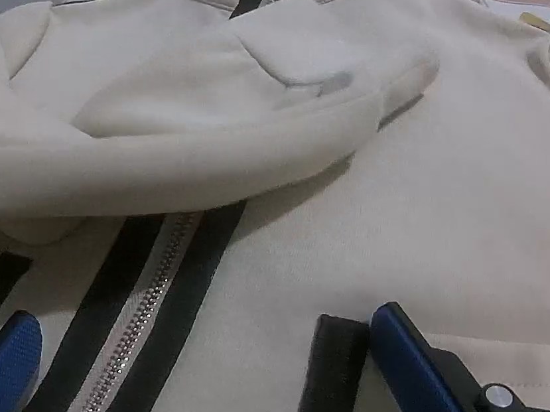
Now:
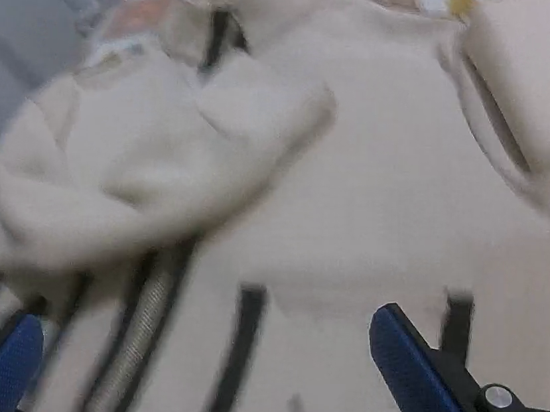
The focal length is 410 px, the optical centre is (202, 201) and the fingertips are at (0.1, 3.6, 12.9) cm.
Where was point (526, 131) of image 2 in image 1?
out of view
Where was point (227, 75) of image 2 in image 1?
[283, 14]
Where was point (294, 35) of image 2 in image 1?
[363, 0]
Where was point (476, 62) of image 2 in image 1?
out of view
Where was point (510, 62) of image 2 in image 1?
out of view
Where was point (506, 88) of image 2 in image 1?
out of view
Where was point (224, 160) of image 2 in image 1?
[283, 109]
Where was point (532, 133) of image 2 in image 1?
out of view
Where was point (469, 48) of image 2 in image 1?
out of view
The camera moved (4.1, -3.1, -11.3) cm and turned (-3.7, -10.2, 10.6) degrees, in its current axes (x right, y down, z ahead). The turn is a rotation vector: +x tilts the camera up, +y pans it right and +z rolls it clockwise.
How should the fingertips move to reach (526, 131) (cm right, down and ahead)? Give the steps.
In image 1: out of view, so can't triangulate
Estimated depth ≈ 17.4 cm
Right of the camera ≈ 18.1 cm
Down from the camera ≈ -3.9 cm
Offset = (right, down, depth) − fingertips = (18.1, -3.9, 17.4) − (0.1, 3.6, 12.9) = (18.0, -7.5, 4.5) cm
Is that point where the fingertips would close? no
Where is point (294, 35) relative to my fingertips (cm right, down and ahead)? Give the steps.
In image 1: (363, 0)
Lens distortion: too large to triangulate
Estimated depth ≈ 31.7 cm
Right of the camera ≈ 7.7 cm
Down from the camera ≈ -13.9 cm
Offset = (right, down, depth) − fingertips = (7.7, -13.9, 31.7) − (0.1, 3.6, 12.9) = (7.6, -17.5, 18.8) cm
Is that point where the fingertips would close? no
